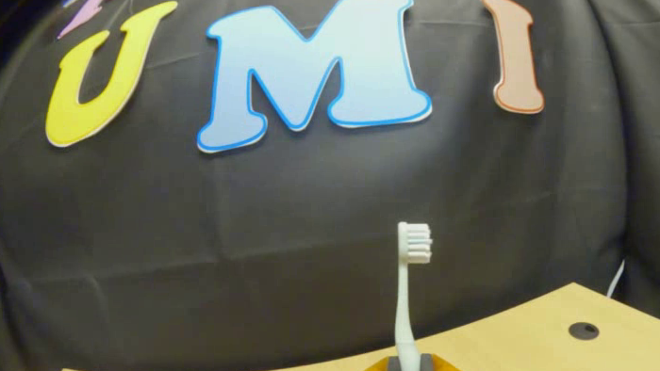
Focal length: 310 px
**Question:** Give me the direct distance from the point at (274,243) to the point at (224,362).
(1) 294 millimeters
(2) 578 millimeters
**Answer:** 1

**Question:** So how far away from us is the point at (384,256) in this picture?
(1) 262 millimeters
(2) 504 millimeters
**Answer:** 2

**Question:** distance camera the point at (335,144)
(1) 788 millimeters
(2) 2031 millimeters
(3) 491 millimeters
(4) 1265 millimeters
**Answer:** 3

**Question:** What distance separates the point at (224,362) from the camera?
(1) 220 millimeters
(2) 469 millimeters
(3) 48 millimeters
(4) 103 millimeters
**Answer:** 2

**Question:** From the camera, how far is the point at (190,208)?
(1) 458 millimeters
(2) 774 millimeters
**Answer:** 1

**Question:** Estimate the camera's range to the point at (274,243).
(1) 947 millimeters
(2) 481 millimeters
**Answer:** 2

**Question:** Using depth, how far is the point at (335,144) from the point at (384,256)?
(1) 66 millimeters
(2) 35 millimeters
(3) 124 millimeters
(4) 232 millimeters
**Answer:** 4

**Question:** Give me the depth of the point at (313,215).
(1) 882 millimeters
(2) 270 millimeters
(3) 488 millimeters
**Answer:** 3

